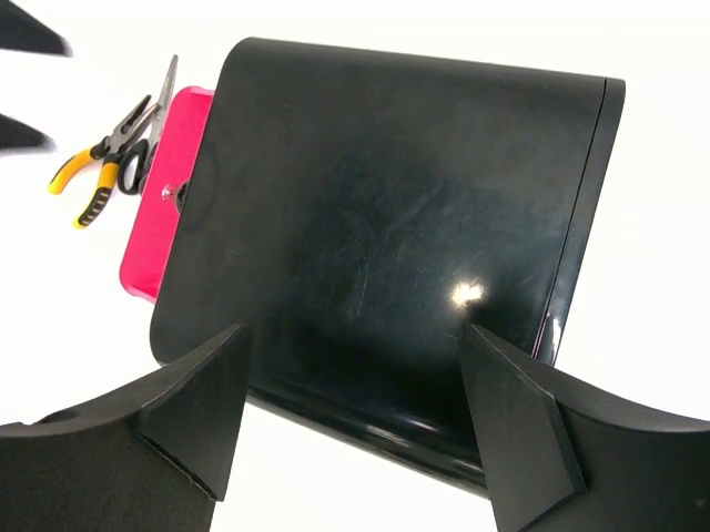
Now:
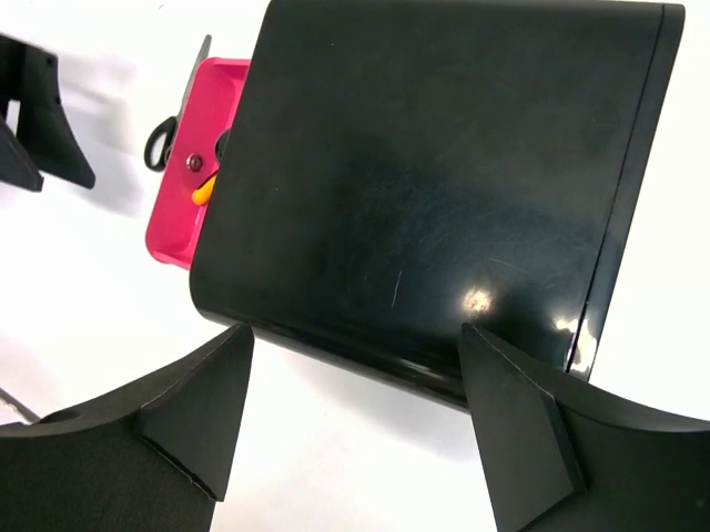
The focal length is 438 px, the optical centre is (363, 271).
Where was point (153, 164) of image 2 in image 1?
[127, 188]
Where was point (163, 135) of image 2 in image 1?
[135, 158]
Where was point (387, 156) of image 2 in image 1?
[340, 222]
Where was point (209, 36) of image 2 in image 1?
[176, 56]
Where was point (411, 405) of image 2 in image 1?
hidden
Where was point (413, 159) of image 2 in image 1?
[365, 226]
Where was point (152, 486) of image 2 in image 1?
on the gripper
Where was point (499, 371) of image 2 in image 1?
on the gripper
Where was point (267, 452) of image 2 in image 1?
[243, 477]
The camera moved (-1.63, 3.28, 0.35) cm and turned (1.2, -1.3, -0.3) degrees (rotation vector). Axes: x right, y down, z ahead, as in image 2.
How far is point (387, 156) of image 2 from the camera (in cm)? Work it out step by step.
In image 1: (340, 222)
Lens distortion: small
Corrected for the turn = (340, 222) rotated by (-1.2, 1.3, 0.3) degrees = (350, 231)
Disparity in y = 231 - 156 = 75 px
Pixels from centre = 231 - 271 = -40 px
Depth = (focal length * move down - pixels from centre * move ahead) / disparity = (438 * 3.28 - (-40) * 0.35) / 75 = (1436.64 - (-14)) / 75 = 1450.64 / 75 = 19.3 cm
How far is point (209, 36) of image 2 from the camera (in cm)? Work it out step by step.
In image 1: (176, 56)
Lens distortion: small
Corrected for the turn = (176, 56) rotated by (-1.2, 1.3, 0.3) degrees = (191, 68)
Disparity in y = 68 - 36 = 32 px
Pixels from centre = 68 - 271 = -203 px
Depth = (focal length * move down - pixels from centre * move ahead) / disparity = (438 * 3.28 - (-203) * 0.35) / 32 = (1436.64 - (-71.05)) / 32 = 1507.69 / 32 = 47.1 cm
